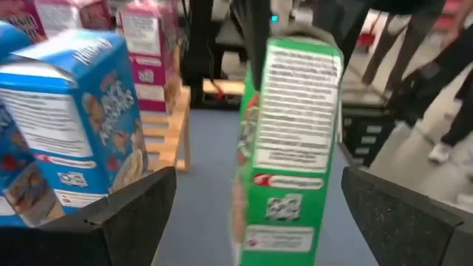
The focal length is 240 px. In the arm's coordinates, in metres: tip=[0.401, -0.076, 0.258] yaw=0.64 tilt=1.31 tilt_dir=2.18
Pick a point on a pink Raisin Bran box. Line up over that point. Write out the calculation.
Pink Raisin Bran box: at (64, 14)
Where the gripper would land: (258, 184)
Gap right in the picture ≈ -0.181 m
Gap up in the picture ≈ 0.172 m
Picture right, in the arm's axes = (cos(yaw), sin(yaw)) = (cos(0.64), sin(0.64)) = (0.802, 0.597)
Picture up, in the arm's axes = (-sin(yaw), cos(yaw)) = (-0.597, 0.802)
Move = gap right × picture right + gap up × picture up = -0.181 × (0.802, 0.597) + 0.172 × (-0.597, 0.802) = (-0.248, 0.030) m
Target = tip + move = (0.401, -0.076) + (-0.248, 0.030) = (0.153, -0.046) m
Length of the move = √((-0.248)² + 0.030²) = 0.250 m
Lined up before the move (within 0.02 m)? 0.250 ≥ 0.02, so no
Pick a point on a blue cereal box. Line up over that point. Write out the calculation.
Blue cereal box: at (68, 93)
Where the gripper would land: (258, 184)
Gap right in the picture ≈ -0.094 m
Gap up in the picture ≈ 0.024 m
Picture right, in the arm's axes = (cos(yaw), sin(yaw)) = (cos(0.64), sin(0.64)) = (0.802, 0.597)
Picture up, in the arm's axes = (-sin(yaw), cos(yaw)) = (-0.597, 0.802)
Move = gap right × picture right + gap up × picture up = -0.094 × (0.802, 0.597) + 0.024 × (-0.597, 0.802) = (-0.090, -0.037) m
Target = tip + move = (0.401, -0.076) + (-0.090, -0.037) = (0.311, -0.113) m
Length of the move = √((-0.090)² + (-0.037)²) = 0.097 m
Lined up before the move (within 0.02 m)? 0.097 ≥ 0.02, so no
